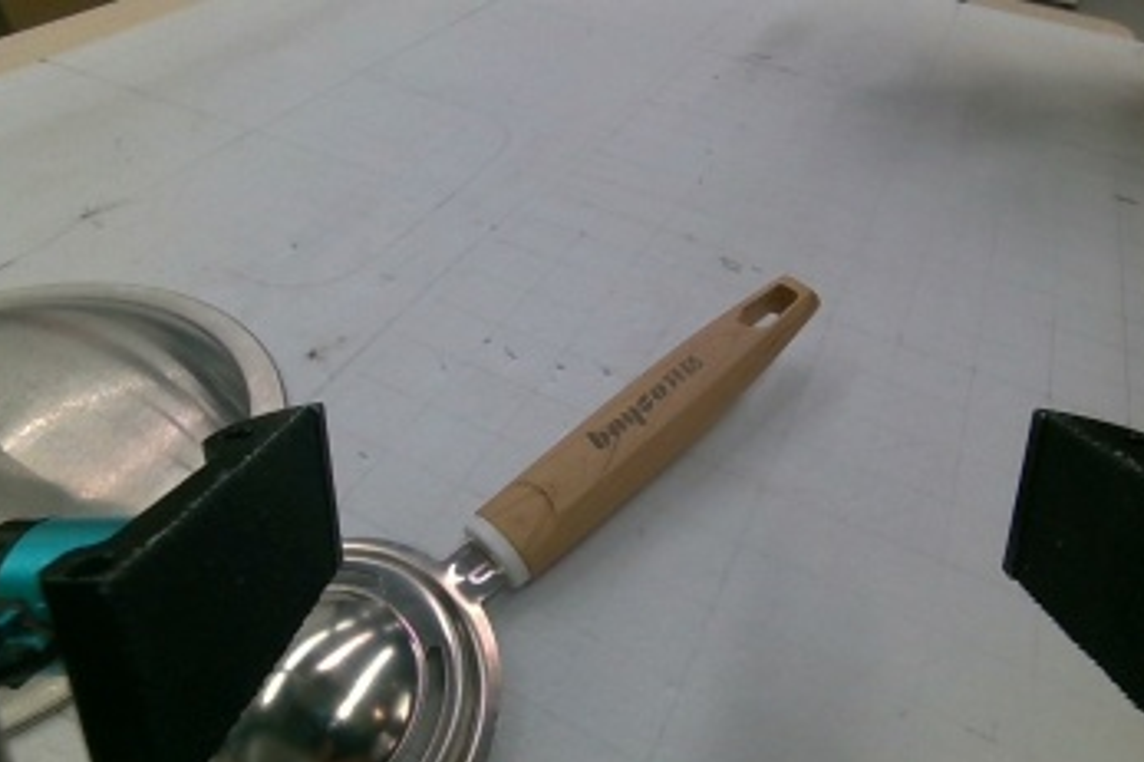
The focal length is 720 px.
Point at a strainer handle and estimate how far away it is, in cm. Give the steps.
Position in the image: (651, 420)
Opposite edges: (623, 391), (676, 454)
Size in the image = √((676 − 623)² + (454 − 391)²) = 82 px
Actual size ≈ 2.2 cm
Distance = focal length × actual size / size in the image = 720 × 2.2 / 82 = 19.3 cm
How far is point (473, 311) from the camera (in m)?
0.238
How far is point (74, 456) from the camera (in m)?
0.185
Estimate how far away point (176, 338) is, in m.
0.218
